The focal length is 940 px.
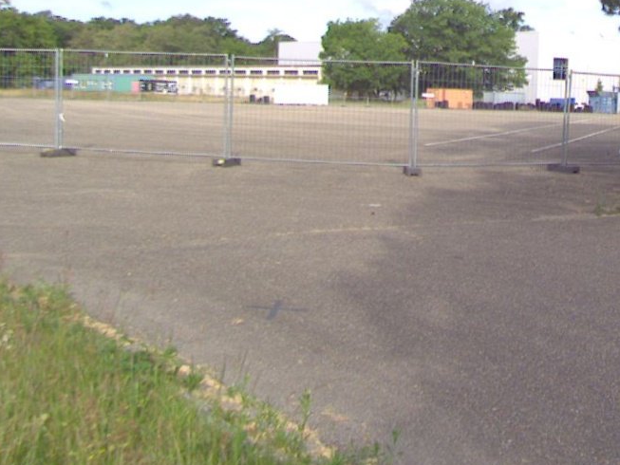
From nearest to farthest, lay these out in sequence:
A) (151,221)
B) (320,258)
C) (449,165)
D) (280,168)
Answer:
(320,258)
(151,221)
(280,168)
(449,165)

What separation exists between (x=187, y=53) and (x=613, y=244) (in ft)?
34.7

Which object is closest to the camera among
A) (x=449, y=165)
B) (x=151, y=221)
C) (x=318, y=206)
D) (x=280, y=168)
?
(x=151, y=221)

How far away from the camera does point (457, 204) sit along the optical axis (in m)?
12.7

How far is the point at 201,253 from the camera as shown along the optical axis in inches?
343

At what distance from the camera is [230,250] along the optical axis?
8.90 meters

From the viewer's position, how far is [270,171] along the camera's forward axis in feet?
54.5

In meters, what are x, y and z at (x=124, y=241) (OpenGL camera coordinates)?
(-1.68, -0.06, -9.31)

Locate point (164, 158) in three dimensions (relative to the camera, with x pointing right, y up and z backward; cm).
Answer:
(-271, 138, -1877)

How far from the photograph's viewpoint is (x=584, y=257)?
8304mm

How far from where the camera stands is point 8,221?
10526 mm

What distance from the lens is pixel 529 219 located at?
450 inches

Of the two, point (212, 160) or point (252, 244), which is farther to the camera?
point (212, 160)

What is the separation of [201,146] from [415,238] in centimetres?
1373

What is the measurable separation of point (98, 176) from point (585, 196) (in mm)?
7545

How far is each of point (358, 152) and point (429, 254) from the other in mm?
13554

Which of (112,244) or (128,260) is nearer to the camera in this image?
(128,260)

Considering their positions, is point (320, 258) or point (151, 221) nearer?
point (320, 258)

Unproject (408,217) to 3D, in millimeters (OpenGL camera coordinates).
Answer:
(1177, 156, -11250)

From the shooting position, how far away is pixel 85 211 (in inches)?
447

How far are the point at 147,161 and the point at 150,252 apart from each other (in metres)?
9.63

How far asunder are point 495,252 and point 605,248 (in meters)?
1.23

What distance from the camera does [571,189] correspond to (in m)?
14.8
